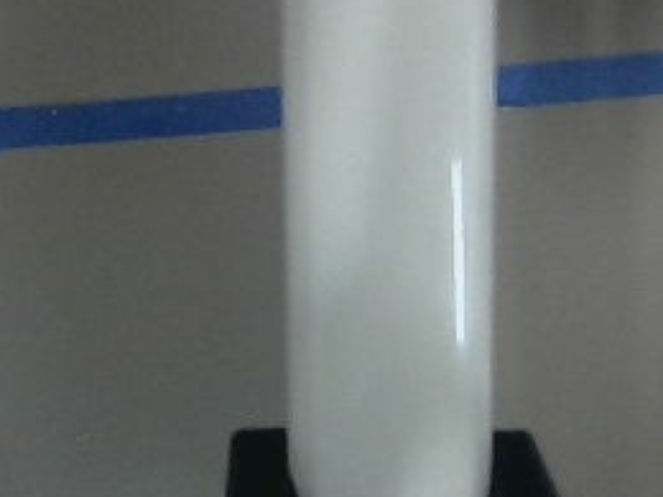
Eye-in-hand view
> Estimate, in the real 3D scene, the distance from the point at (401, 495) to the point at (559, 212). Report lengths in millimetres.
Around 135 mm, point to point.
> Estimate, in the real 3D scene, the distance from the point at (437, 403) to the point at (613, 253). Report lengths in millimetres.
Around 142 mm, point to point.
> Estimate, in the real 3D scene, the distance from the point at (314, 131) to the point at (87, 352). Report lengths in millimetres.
Around 164 mm, point to point.
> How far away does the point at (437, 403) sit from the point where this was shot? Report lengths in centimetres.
Its depth is about 13.7 cm.
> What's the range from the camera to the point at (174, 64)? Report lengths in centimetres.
About 23.8 cm.
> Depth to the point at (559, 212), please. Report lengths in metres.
Somewhere near 0.261 m.
